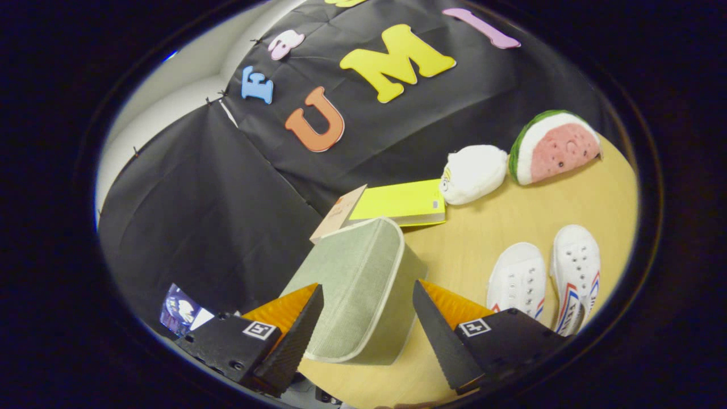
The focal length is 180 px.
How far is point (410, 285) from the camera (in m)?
0.273
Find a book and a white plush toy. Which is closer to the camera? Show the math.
Book: at (407, 202), depth ≈ 48.7 cm
White plush toy: at (475, 169), depth ≈ 34.8 cm
Compare the depths: 34.8 < 48.7
Closer to the camera: white plush toy
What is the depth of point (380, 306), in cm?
21.2
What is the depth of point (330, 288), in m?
0.228
